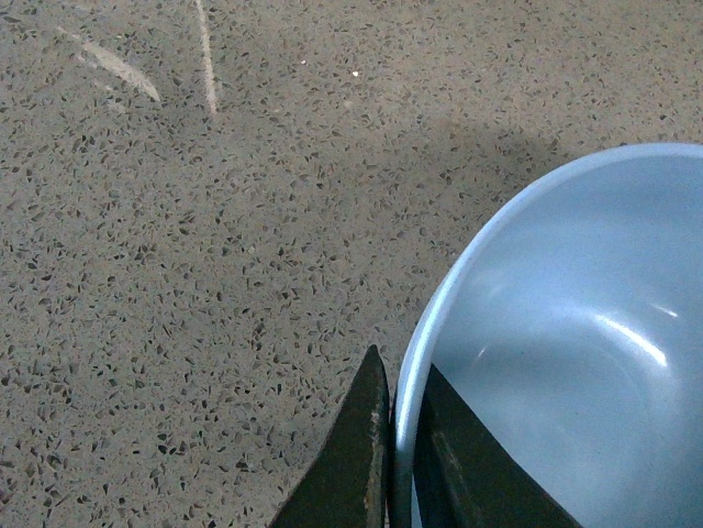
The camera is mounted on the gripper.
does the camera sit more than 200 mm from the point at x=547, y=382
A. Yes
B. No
B.

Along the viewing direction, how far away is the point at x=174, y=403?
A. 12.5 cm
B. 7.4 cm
A.

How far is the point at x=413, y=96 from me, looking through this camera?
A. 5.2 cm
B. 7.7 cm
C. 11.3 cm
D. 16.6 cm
D.

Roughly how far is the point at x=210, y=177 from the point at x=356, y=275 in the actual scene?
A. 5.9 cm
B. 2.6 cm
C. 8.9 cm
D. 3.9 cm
A.

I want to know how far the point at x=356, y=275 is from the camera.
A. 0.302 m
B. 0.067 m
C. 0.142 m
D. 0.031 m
C.

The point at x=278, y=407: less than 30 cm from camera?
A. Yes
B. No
A.

